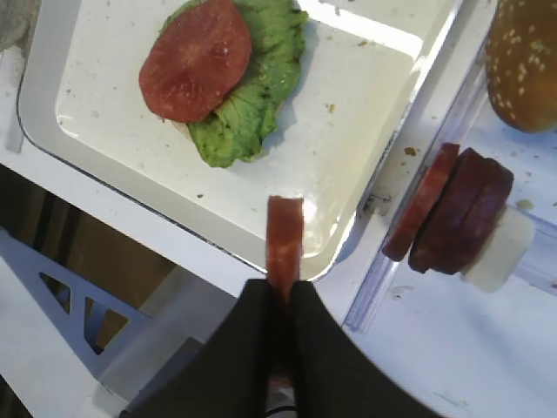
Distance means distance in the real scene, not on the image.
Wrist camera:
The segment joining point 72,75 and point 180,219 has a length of 0.14 m.
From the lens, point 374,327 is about 0.27 m away.
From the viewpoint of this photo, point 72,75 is 0.32 m away.
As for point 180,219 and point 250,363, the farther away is point 180,219.
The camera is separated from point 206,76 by 0.24 m.
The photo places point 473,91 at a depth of 0.23 m.
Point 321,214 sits 0.27 m from the camera.
